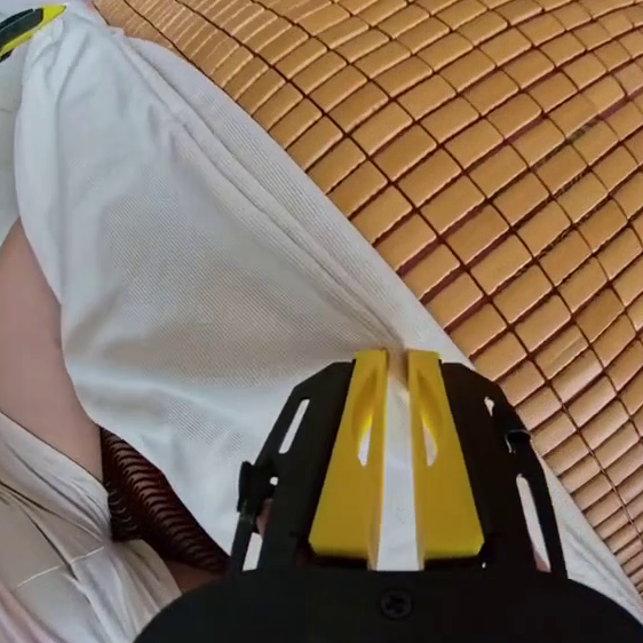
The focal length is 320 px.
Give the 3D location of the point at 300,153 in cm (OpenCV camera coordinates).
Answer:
(-1.7, -10.6, 19.4)

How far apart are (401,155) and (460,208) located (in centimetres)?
4.9

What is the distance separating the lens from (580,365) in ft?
0.507

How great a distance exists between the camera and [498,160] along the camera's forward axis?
160mm

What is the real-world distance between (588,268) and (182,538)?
0.530 meters

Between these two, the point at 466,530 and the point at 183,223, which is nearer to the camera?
the point at 466,530

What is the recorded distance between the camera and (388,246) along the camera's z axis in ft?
0.603

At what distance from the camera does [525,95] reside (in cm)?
15.0

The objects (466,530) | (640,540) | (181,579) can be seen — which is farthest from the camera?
(181,579)

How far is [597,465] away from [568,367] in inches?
3.23

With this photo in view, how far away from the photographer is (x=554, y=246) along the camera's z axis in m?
0.155

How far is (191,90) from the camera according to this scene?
201mm

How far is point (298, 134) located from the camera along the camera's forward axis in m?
0.194

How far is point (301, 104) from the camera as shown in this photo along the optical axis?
0.192 m

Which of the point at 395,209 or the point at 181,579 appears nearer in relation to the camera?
the point at 395,209

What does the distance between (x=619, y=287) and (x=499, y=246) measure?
0.088 m

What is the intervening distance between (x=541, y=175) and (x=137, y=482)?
1.781ft

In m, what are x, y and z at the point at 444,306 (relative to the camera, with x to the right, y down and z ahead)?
(0.071, -0.010, 0.177)

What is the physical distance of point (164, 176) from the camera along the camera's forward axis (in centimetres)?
20.9

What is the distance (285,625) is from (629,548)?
310mm

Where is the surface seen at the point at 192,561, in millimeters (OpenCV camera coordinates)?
(-190, 307, 345)

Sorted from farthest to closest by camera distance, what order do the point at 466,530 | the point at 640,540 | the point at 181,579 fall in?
the point at 181,579, the point at 640,540, the point at 466,530
